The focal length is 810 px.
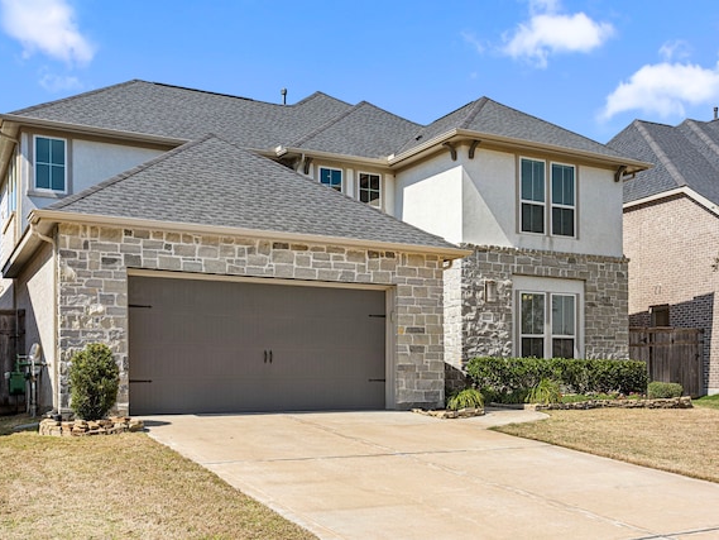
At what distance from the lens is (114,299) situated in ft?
41.7

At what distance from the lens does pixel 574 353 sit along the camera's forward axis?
19.7 meters

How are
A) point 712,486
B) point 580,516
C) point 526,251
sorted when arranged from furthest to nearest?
point 526,251 > point 712,486 > point 580,516

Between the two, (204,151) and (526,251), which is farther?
(526,251)

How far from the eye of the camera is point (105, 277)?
500 inches

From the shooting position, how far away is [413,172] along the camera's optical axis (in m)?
20.5

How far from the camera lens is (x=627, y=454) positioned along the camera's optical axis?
10741mm

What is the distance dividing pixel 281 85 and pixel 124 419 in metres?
16.9

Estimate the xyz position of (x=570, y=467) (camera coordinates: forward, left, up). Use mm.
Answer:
(9810, -2566, -2397)

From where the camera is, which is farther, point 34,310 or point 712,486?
point 34,310

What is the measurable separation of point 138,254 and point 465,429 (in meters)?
5.91

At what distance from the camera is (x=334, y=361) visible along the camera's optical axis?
49.2 ft

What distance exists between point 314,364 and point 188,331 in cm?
244

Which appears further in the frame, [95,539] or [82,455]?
[82,455]

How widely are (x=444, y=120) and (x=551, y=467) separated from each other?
1348 centimetres

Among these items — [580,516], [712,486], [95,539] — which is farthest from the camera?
[712,486]

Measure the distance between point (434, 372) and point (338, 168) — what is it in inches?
276

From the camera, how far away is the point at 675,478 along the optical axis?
939 centimetres

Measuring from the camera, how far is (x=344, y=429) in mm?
12205

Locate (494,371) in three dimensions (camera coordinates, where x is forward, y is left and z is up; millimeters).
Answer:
(17730, -2970, -2220)

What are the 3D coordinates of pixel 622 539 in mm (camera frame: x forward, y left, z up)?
(6583, -2146, -2197)

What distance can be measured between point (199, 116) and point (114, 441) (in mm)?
12471

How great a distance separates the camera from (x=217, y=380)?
13.9 metres
